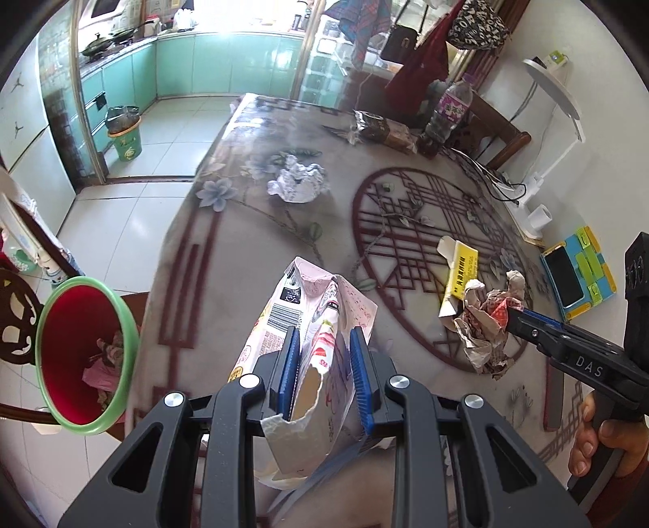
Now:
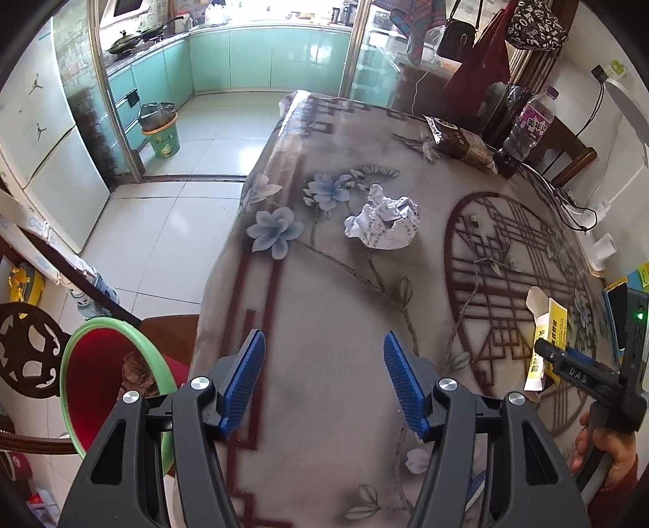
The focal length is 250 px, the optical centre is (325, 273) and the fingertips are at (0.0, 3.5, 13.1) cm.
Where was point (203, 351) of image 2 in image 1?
[159, 276]
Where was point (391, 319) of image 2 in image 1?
[302, 251]
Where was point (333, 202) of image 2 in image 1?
[263, 174]
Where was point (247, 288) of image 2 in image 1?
[194, 231]
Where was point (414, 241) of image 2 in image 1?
[324, 197]
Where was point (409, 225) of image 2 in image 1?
[315, 182]
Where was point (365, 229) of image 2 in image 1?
[283, 188]
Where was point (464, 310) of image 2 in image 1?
[370, 248]
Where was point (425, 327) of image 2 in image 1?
[332, 258]
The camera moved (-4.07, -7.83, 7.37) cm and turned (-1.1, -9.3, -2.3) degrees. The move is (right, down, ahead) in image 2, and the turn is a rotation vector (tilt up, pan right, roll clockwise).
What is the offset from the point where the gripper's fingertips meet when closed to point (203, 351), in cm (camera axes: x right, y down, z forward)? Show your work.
In image 1: (159, 276)
Lens distortion: too large to triangulate
Estimated depth ≈ 19.7 cm
Right of the camera ≈ -10.9 cm
Down from the camera ≈ 7.0 cm
Offset = (right, down, depth) - fingertips = (-10.9, 7.0, 19.7) - (0.0, 3.5, 13.1) = (-10.9, 3.5, 6.6) cm
Between the fingers? no
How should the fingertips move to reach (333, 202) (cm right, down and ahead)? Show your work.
In image 1: (263, 174)
Lens distortion: too large to triangulate
Estimated depth ≈ 29.0 cm
Right of the camera ≈ 1.0 cm
Down from the camera ≈ -8.5 cm
Offset = (right, down, depth) - fingertips = (1.0, -8.5, 29.0) - (0.0, 3.5, 13.1) = (1.0, -12.0, 15.9) cm
Between the fingers? no
